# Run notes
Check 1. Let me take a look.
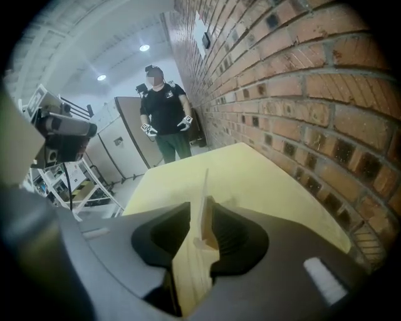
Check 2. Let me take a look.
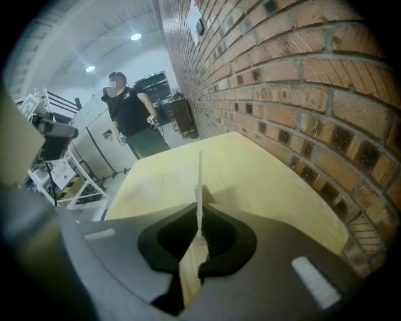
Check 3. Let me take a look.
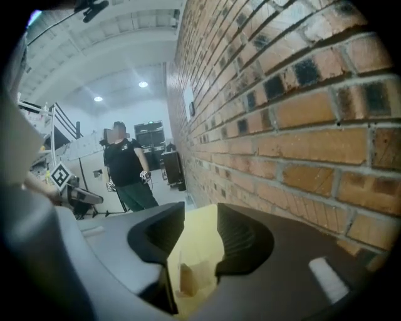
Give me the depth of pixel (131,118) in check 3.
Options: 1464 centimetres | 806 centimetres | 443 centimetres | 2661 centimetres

443 centimetres

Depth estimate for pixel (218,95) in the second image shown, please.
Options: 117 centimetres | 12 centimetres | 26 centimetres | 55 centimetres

55 centimetres

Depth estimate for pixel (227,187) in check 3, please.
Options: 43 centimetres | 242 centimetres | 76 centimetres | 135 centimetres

43 centimetres

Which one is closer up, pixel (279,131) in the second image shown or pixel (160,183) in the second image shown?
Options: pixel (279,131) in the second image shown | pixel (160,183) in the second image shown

pixel (279,131) in the second image shown

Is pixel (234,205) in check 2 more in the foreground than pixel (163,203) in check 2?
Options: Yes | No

Yes

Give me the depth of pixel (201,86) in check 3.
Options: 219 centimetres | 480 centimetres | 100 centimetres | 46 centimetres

46 centimetres

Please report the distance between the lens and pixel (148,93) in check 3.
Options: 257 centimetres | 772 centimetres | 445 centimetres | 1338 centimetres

445 centimetres

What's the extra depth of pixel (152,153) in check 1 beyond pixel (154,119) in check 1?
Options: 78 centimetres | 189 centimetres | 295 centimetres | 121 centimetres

121 centimetres

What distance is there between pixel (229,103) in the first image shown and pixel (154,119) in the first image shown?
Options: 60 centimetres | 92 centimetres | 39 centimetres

92 centimetres

